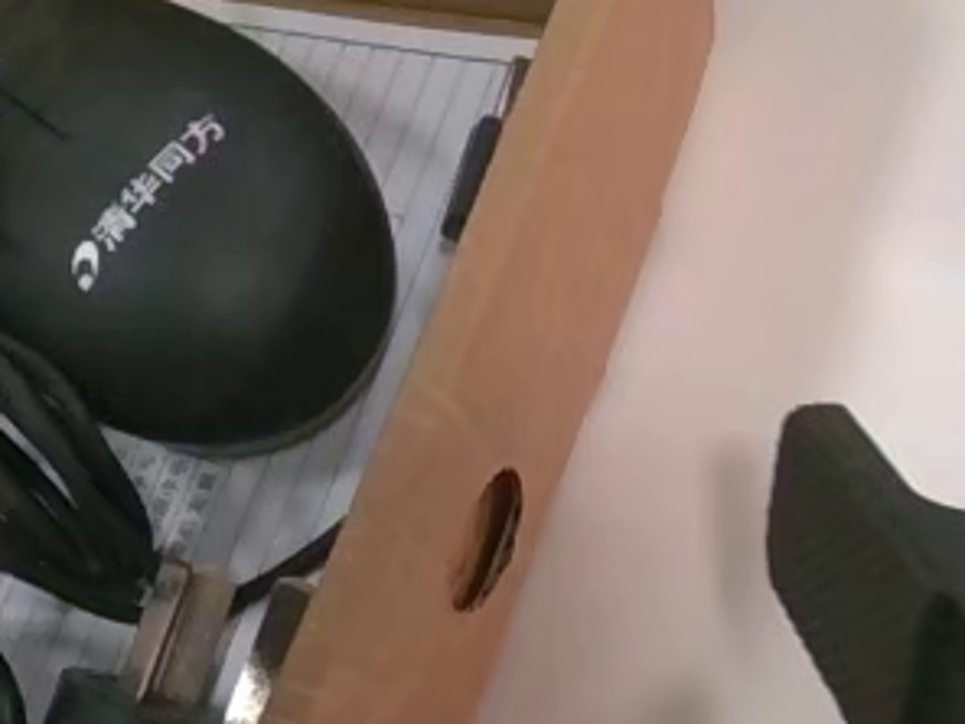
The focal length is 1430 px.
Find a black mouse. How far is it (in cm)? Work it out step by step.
Position in the image: (171, 249)
Edges: (38, 349), (283, 66)
Size in the image = √((283 − 38)² + (349 − 66)²) = 374 px
Real size ≈ 5.5 cm
Depth = focal length × real size ÷ size in the image = 1430 × 5.5 ÷ 374 = 21.0 cm
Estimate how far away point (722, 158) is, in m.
0.223
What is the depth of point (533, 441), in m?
0.193
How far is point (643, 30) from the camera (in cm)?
18.4
